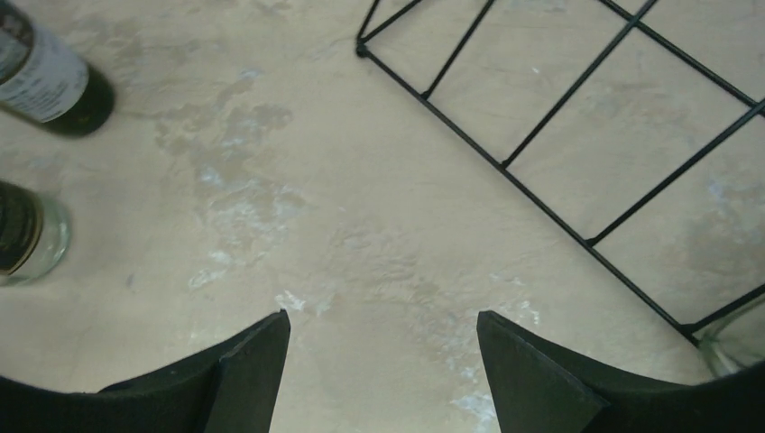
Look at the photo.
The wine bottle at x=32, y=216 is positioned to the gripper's left.
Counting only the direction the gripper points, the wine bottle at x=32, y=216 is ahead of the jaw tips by 14.3 cm.
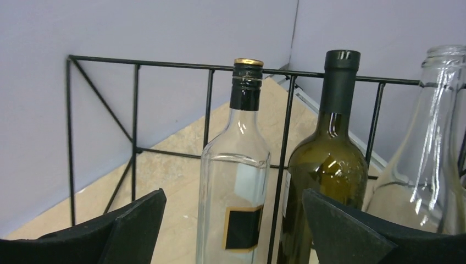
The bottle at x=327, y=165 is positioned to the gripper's right.
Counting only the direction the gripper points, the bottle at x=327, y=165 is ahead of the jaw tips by 5.5 cm.
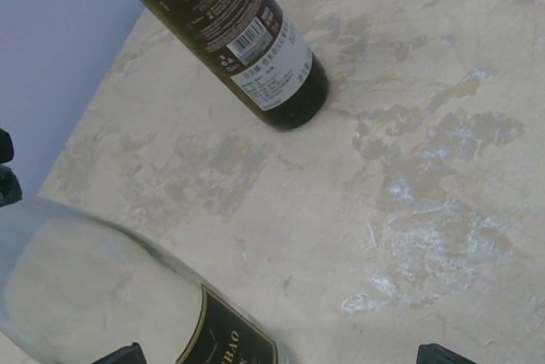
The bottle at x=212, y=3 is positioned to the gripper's left.
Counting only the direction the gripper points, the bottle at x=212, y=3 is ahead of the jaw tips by 25.5 cm.
